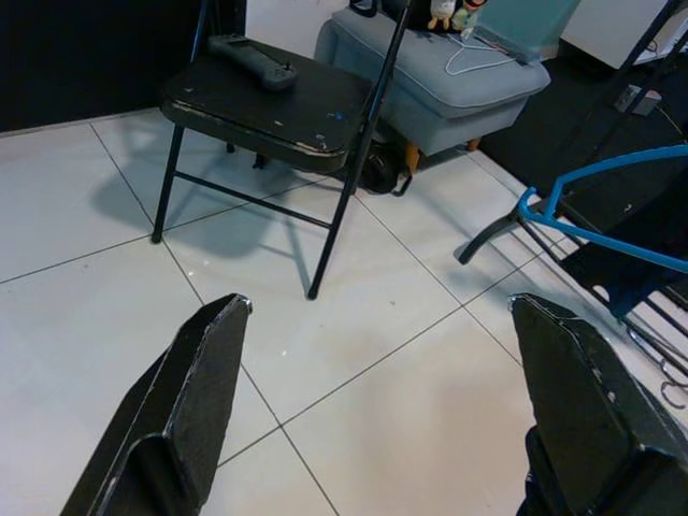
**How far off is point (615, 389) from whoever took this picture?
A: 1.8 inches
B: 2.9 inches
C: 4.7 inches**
B

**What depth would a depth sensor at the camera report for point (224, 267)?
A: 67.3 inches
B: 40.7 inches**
B

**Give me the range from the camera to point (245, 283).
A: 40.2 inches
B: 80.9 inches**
A

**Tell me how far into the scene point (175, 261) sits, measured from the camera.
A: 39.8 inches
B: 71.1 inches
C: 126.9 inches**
A

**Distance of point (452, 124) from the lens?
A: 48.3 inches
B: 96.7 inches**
A

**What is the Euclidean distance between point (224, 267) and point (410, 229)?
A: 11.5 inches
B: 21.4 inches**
B

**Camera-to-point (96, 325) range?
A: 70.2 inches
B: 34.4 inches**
B

